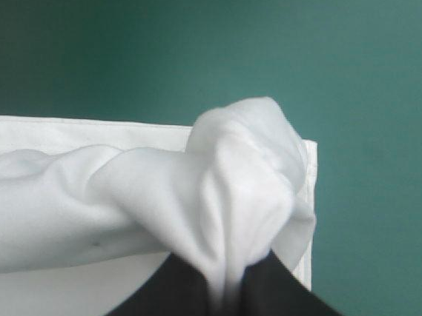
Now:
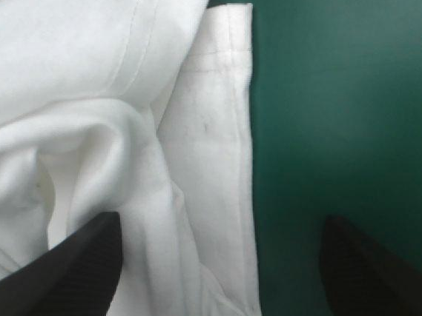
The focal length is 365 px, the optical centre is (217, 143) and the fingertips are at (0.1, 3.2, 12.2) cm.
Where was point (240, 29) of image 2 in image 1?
[314, 154]
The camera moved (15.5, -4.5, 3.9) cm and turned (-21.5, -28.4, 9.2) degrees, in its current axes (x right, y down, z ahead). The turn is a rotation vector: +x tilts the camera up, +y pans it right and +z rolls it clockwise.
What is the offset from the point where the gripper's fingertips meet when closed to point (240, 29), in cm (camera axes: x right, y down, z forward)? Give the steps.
Match in image 1: (314, 154)
Lens distortion: small
Without the rotation = (314, 154) rotated by (21.5, 28.4, -9.2) degrees = (571, -56)
Shift in x = 571 − 240 = 331 px
Pixels from centre = 571 − 217 = 354 px
Depth = (focal length × move right − pixels from centre × move ahead) / shift = (365 × 15.5 − 354 × 3.9) / 331 = (5657.5 − 1380.6) / 331 = 4276.9 / 331 = 12.9 cm
Right of the camera = (x − centre x) × depth / focal length = (240 − 217) × 12.9 / 365 = 0.8 cm
Down from the camera = (y − centre y) × depth / focal length = (29 − 143) × 12.9 / 365 = -4.0 cm
Offset = (right, down, depth) − fingertips = (0.8, -4.0, 12.9) − (0.1, 3.2, 12.2) = (0.7, -7.2, 0.7) cm
Between the fingers? no
